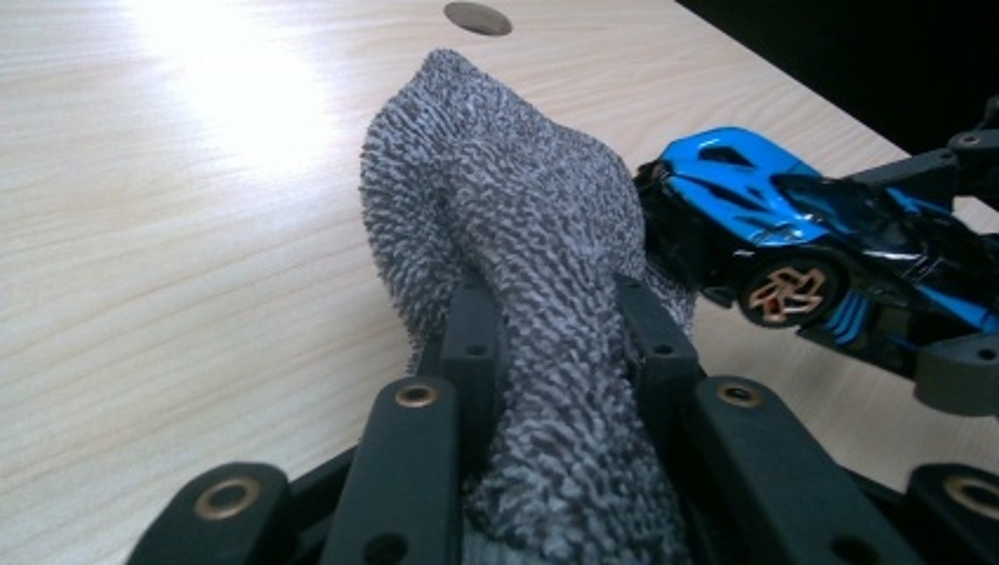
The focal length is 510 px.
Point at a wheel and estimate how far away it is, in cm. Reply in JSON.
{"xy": [788, 293], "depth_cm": 11.9}
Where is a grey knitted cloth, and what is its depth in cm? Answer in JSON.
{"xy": [498, 194], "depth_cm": 8.7}
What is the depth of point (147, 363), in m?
0.151
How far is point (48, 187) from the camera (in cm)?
18.0
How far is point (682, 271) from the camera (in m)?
0.124
